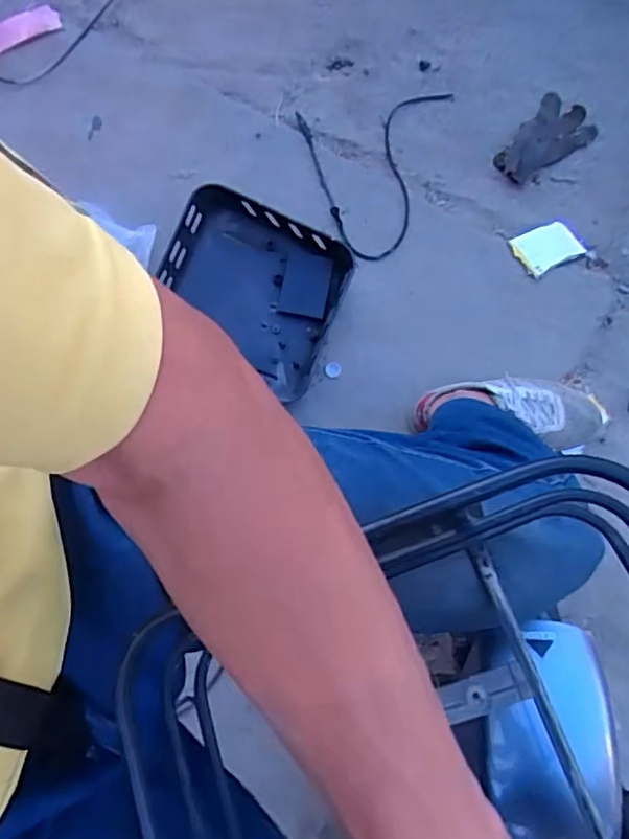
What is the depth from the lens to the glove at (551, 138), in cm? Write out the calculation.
Edges: (581, 105), (516, 184)
Real span parallel to the image plane ≈ 16.9 cm
Span in pixels = √((581 − 516)² + (184 − 105)²) = 102 px
Focal length ≈ 650 px
Distance = focal length × real span ÷ span in pixels = 650 × 16.9 ÷ 102 = 107.7 cm
